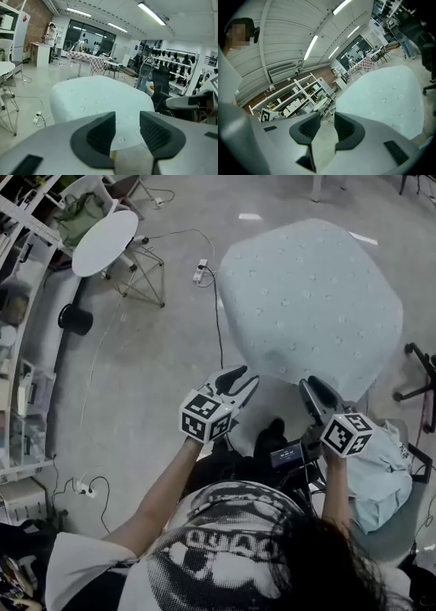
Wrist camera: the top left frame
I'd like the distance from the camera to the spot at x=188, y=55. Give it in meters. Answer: 1.57 meters
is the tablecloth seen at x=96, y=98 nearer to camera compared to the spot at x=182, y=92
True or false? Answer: true
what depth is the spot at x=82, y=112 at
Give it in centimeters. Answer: 34 centimeters
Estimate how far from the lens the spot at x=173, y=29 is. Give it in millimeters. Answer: 1860 millimeters
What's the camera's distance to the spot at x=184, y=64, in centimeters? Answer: 175 centimeters
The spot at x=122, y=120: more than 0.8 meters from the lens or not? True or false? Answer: false
